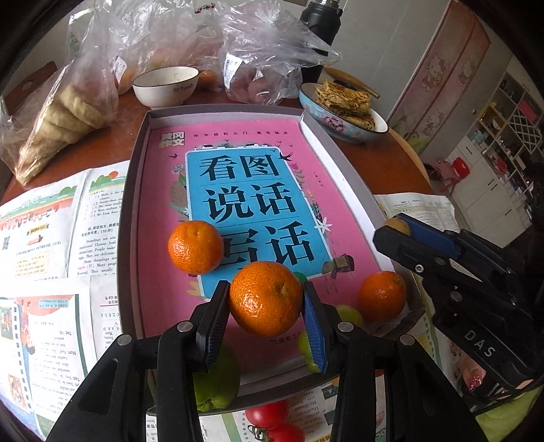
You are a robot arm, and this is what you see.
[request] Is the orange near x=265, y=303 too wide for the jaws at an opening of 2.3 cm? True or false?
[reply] True
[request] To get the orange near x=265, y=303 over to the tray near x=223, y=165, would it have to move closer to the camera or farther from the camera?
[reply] Farther
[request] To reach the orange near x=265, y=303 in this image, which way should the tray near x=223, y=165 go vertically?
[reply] Down
